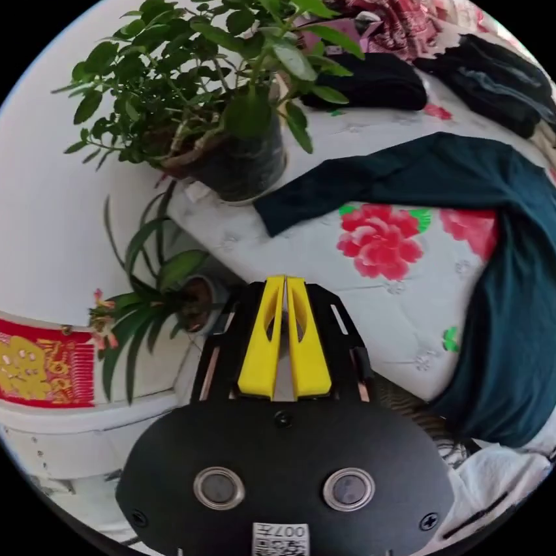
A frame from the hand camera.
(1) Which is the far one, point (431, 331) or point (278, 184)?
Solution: Comparing point (278, 184) and point (431, 331), the more distant object is point (278, 184).
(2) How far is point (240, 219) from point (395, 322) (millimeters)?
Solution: The distance from point (240, 219) to point (395, 322) is 288 mm.
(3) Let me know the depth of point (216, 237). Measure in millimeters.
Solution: The depth at point (216, 237) is 320 mm.
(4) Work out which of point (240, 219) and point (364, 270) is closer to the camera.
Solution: Of point (240, 219) and point (364, 270), the camera is closer to point (364, 270).
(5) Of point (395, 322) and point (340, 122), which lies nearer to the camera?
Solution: Of point (395, 322) and point (340, 122), nearest the camera position is point (395, 322).
